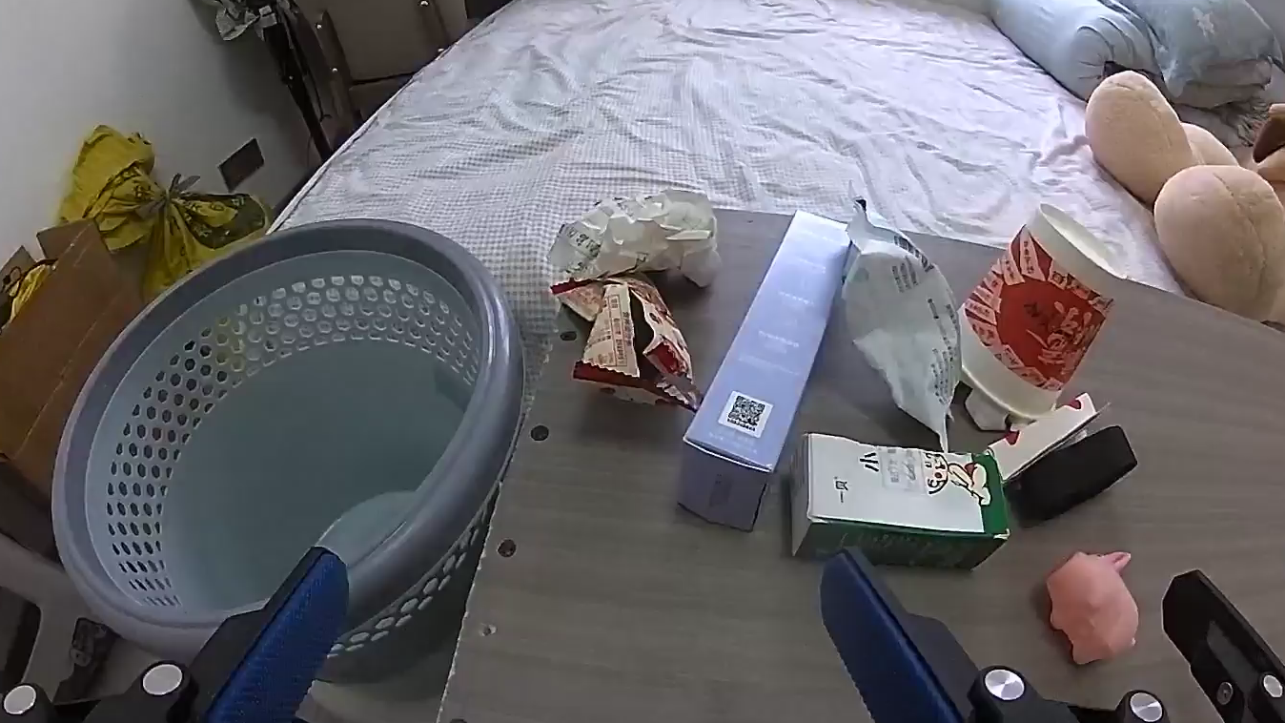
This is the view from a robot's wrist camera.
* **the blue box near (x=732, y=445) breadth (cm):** 3.1
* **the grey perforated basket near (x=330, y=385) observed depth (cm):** 39.5
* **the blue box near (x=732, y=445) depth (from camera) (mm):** 184
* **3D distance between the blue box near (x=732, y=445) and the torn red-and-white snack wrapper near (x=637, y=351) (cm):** 5.2
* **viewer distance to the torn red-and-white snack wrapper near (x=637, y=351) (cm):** 21.2
